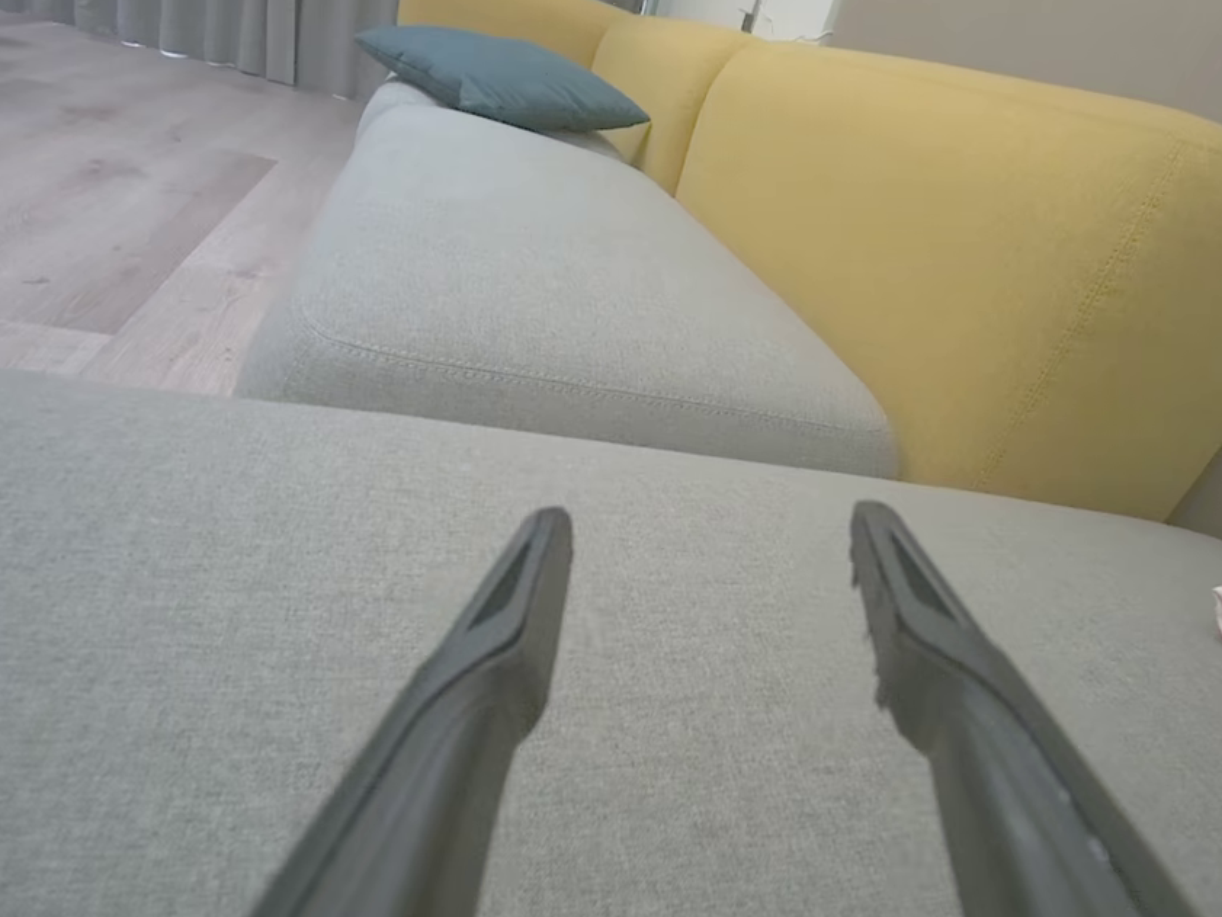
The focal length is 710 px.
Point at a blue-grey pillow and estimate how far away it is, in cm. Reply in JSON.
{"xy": [496, 76], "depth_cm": 143.3}
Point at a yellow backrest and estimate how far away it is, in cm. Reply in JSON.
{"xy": [1038, 243], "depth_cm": 63.0}
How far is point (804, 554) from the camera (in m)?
0.340
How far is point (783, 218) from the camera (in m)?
1.065
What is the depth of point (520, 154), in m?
1.095
